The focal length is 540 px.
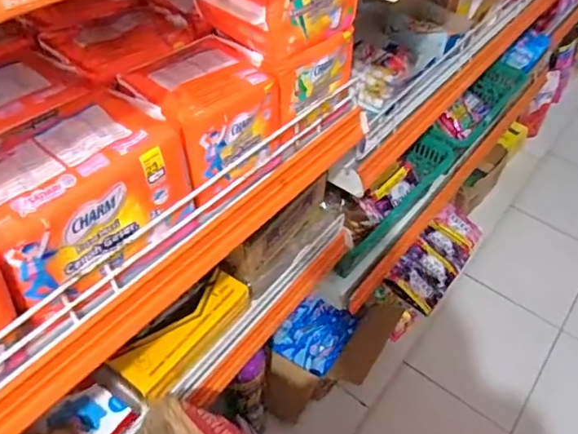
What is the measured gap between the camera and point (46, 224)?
324mm

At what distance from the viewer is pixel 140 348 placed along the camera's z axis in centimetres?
52.1

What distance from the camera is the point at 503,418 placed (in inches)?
41.49

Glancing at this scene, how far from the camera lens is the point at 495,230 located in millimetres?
1309

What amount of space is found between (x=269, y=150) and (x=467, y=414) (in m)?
0.84

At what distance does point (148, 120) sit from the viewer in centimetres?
37.4

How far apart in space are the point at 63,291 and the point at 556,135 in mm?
1521

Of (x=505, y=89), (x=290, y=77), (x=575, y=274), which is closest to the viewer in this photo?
(x=290, y=77)

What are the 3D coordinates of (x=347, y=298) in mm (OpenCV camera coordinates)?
(91, 125, 816)

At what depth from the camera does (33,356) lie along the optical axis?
1.197ft

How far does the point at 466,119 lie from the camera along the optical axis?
106.4 cm

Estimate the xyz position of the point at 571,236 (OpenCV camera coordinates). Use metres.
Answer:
(0.773, 0.052, 1.401)

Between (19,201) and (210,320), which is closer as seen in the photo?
(19,201)

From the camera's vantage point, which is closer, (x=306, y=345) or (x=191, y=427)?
(x=191, y=427)

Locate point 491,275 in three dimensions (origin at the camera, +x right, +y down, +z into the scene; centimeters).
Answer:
(49.8, 14.3, 128.1)

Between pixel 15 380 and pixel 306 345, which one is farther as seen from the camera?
pixel 306 345

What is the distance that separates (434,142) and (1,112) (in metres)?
0.71

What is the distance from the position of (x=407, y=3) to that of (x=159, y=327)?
586mm

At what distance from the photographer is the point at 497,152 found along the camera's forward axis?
4.193 feet

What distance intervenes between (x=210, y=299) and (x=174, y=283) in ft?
0.43

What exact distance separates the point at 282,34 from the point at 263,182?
5.07 inches

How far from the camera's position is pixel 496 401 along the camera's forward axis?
1.07 metres

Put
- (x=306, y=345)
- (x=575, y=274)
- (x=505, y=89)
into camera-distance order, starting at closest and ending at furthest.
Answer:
(x=306, y=345)
(x=505, y=89)
(x=575, y=274)
